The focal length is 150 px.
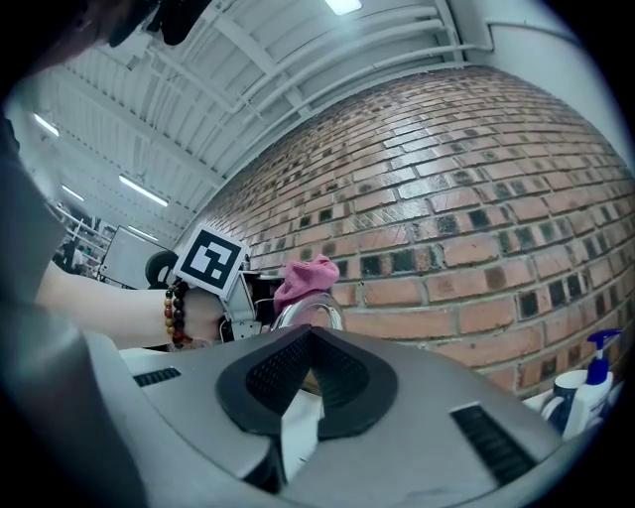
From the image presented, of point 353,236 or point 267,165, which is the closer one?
point 353,236

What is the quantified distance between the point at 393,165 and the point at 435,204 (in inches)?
7.39

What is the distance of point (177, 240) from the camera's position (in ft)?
11.053

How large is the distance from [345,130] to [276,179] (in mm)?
443

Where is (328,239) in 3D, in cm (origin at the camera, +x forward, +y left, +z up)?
(41.0, -4.0, 3.5)

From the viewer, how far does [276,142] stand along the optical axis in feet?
3.788

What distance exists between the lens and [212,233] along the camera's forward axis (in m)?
0.147

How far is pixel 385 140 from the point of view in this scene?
436 mm

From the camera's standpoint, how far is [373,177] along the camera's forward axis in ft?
1.328

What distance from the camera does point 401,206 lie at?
0.324 m

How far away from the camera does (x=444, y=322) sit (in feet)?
0.647

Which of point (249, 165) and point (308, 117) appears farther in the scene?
point (249, 165)

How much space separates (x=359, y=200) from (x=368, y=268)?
0.654ft

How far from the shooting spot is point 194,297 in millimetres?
141

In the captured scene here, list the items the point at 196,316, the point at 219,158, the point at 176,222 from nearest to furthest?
the point at 196,316 < the point at 219,158 < the point at 176,222

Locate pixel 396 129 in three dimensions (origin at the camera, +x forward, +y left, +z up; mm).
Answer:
(425, -307, 462)

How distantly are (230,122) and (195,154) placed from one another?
0.811m

